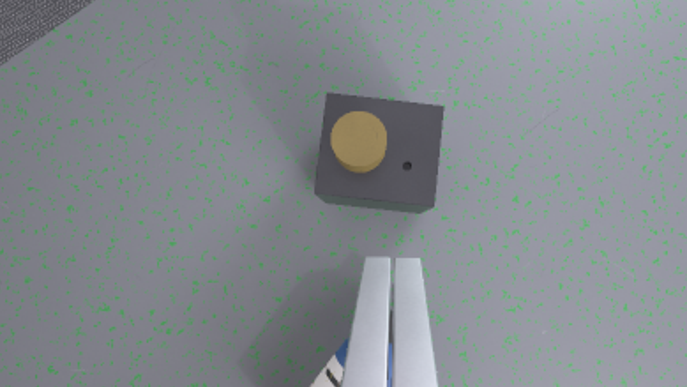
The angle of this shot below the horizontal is 84 degrees.
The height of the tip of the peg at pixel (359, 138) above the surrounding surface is 21 mm.
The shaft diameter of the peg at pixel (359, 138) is 28 mm.
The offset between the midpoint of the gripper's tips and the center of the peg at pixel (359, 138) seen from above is 63 mm.
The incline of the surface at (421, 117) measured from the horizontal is 0 degrees.
